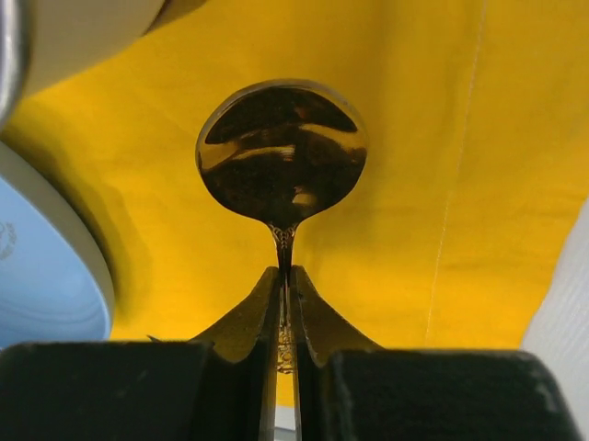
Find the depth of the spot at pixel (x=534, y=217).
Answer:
Roughly 5.0 inches from the viewpoint.
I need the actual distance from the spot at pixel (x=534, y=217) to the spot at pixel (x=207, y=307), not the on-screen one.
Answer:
My estimate is 6.6 inches.
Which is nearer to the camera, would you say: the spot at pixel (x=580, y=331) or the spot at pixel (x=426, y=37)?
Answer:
It's the spot at pixel (x=426, y=37).
